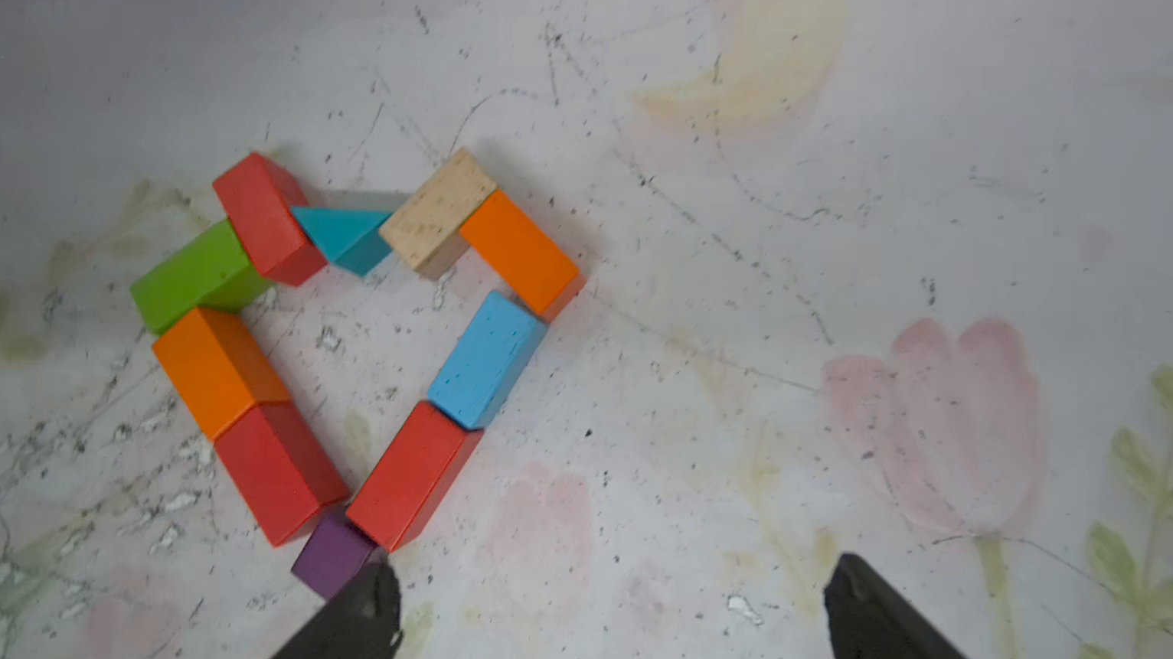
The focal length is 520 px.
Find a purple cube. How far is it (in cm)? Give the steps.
Pixel: (338, 548)
Edge pixels: (309, 585), (359, 531)
Size in the image = sqrt((359 - 309)^2 + (585 - 531)^2) = 74 px
Actual size: about 3.2 cm
Distance = focal length * actual size / size in the image = 520 * 3.2 / 74 = 22.5 cm
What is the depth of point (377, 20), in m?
0.319
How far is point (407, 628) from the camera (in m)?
0.259
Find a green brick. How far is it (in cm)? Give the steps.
Pixel: (210, 277)
Edge pixels: (144, 322), (246, 254)
Size in the image = sqrt((246 - 144)^2 + (322 - 254)^2) = 123 px
Actual size: about 6.1 cm
Distance = focal length * actual size / size in the image = 520 * 6.1 / 123 = 25.8 cm
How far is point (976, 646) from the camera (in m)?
0.239
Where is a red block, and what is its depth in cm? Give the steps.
Pixel: (430, 449)
Edge pixels: (383, 456), (443, 496)
Size in the image = sqrt((443 - 383)^2 + (496 - 456)^2) = 72 px
Actual size: about 3.4 cm
Distance = focal length * actual size / size in the image = 520 * 3.4 / 72 = 24.6 cm
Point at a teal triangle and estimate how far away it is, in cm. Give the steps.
Pixel: (344, 229)
Edge pixels: (339, 265), (342, 209)
Size in the image = sqrt((342 - 339)^2 + (265 - 209)^2) = 56 px
Actual size: about 2.7 cm
Distance = focal length * actual size / size in the image = 520 * 2.7 / 56 = 25.1 cm
